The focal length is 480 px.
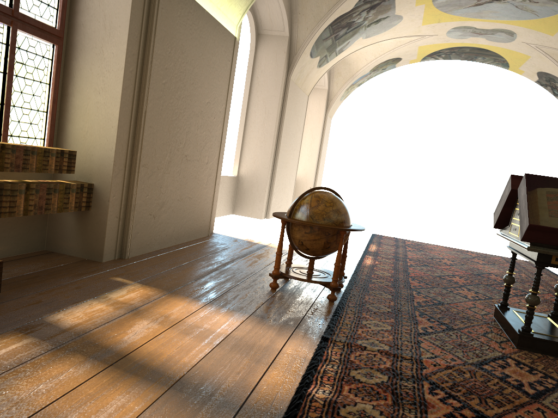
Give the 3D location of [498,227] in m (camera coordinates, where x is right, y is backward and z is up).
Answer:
(3.01, -6.62, -0.12)

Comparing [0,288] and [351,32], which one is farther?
[351,32]

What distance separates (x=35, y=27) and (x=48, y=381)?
447cm

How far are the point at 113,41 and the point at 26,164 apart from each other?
6.76 feet

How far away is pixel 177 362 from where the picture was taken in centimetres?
380

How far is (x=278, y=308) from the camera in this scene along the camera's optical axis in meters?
5.60

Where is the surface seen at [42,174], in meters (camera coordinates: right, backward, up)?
(-3.13, -6.39, 0.58)

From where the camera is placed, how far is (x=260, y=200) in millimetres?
14081

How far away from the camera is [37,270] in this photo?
5.68 meters

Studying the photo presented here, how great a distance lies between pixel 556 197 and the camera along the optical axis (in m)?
5.24

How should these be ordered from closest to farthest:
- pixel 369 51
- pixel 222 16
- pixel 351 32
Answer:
pixel 222 16, pixel 351 32, pixel 369 51

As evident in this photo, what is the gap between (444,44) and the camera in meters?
19.4

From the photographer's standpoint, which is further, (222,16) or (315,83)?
(315,83)

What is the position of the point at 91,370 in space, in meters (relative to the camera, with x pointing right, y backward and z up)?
(-1.33, -3.44, -1.08)

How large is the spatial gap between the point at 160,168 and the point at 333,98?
15294 millimetres

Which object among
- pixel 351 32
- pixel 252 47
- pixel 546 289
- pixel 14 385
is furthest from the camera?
pixel 351 32

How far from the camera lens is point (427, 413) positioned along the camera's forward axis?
3512 mm

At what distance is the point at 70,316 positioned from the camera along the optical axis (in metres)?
4.40

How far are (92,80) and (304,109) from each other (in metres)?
11.1

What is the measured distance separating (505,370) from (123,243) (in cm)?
503

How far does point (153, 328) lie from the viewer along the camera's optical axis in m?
4.42

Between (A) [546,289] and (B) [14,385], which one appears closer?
(B) [14,385]

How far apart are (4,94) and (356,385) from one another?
4.98 meters
